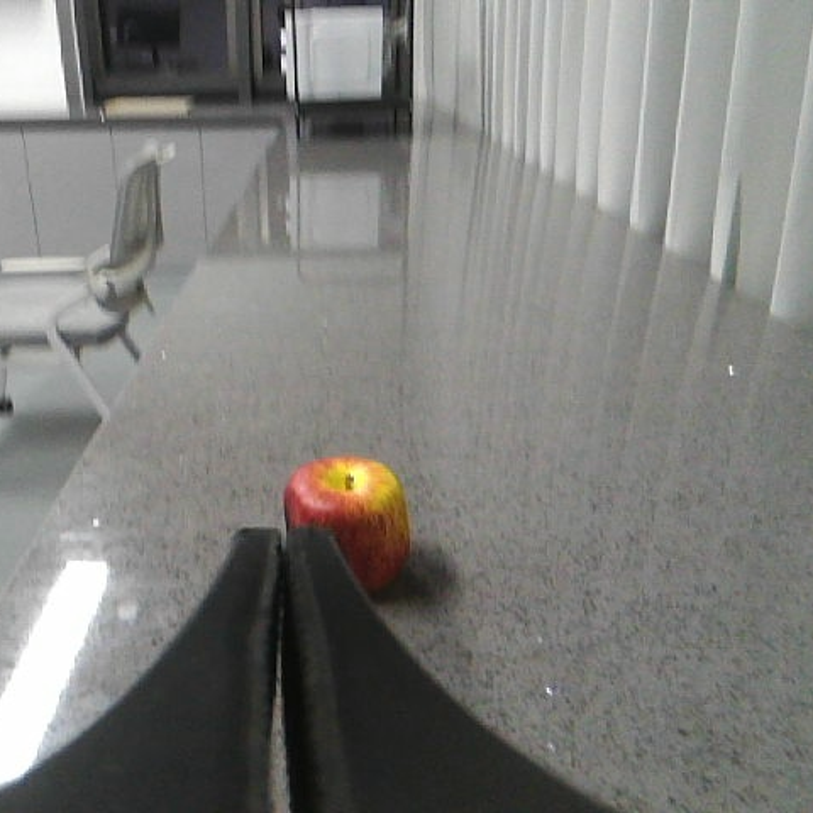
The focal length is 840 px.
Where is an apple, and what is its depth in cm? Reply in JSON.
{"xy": [351, 498], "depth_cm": 45.2}
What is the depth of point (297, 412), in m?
0.712
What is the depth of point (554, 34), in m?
1.836
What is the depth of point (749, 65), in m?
0.980
